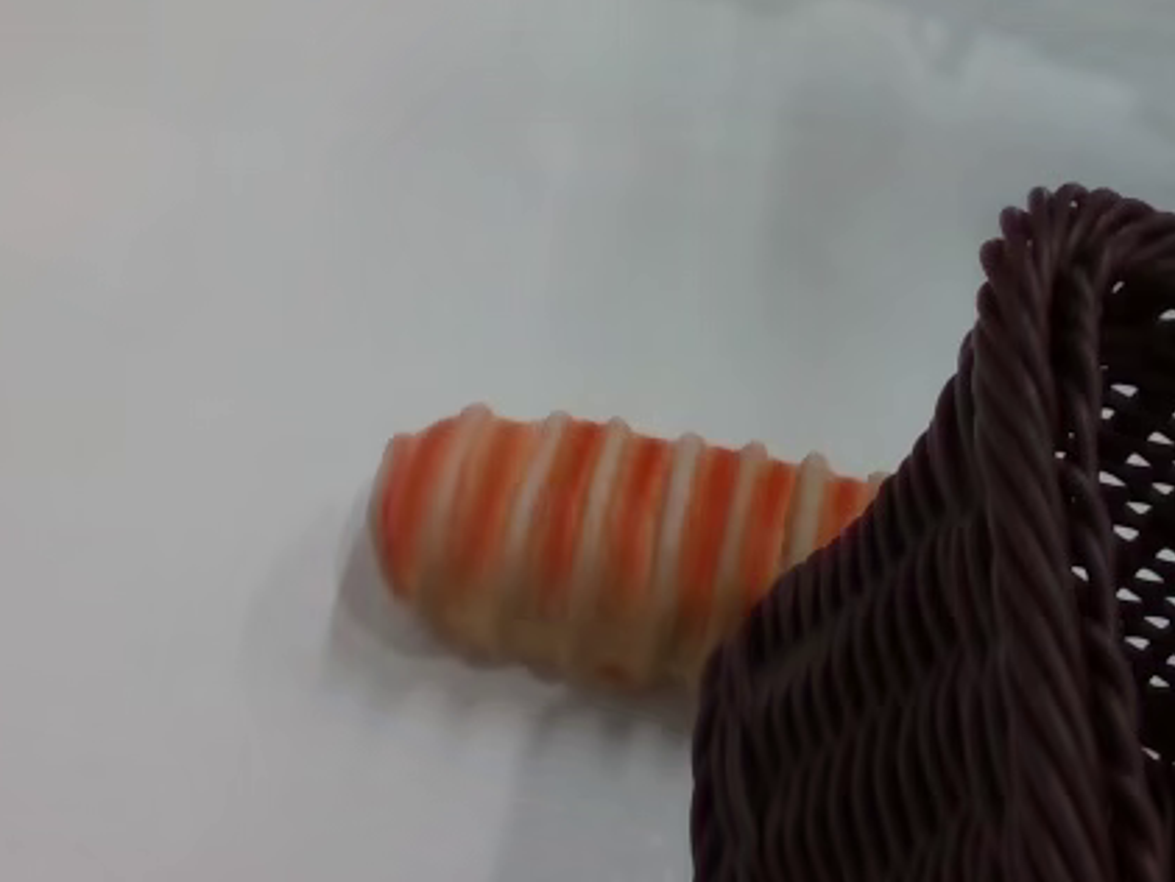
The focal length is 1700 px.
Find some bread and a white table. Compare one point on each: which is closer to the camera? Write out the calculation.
Bread: pixel (590, 542), depth ~ 39.7 cm
White table: pixel (188, 140), depth ~ 54.6 cm
Compare the depths: 39.7 < 54.6
Closer: bread
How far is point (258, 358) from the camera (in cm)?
48.5
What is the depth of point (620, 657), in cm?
40.3
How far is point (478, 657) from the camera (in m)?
0.42
